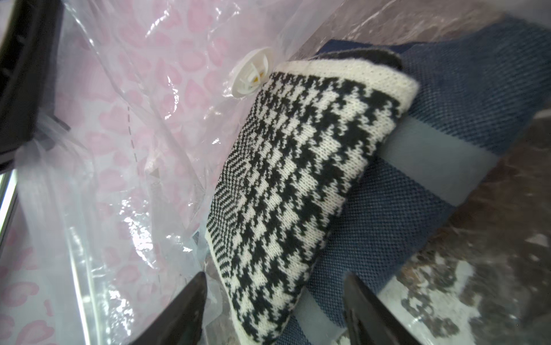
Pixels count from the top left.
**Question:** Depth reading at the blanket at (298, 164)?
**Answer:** The camera is 0.137 m from the blanket at (298, 164).

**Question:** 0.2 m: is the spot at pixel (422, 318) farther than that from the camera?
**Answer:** Nope

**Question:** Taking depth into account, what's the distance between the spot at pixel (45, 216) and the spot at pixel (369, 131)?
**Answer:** Somewhere around 0.681 m.

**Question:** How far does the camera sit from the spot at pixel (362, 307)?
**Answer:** Depth: 0.073 m.

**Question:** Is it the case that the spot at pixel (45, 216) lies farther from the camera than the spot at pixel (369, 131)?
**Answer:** Yep

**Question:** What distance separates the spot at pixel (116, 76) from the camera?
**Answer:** It's roughly 0.453 m from the lens.

